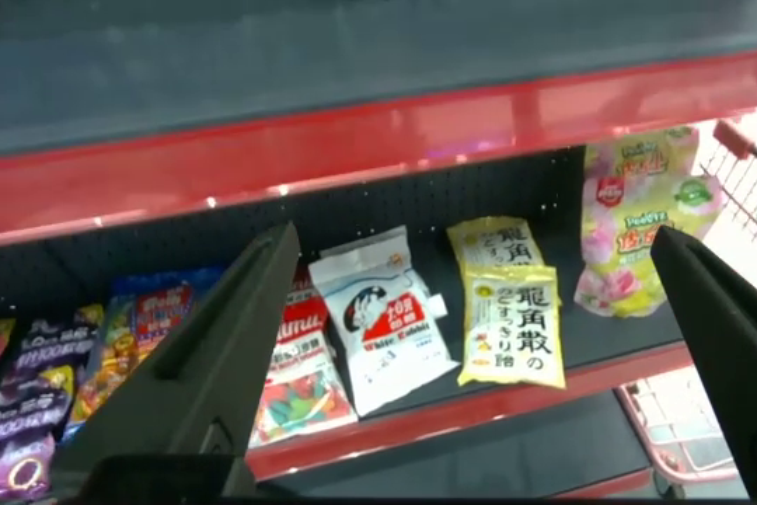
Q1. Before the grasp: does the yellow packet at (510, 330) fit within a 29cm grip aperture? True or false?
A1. true

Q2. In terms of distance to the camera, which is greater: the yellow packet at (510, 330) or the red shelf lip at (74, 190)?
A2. the yellow packet

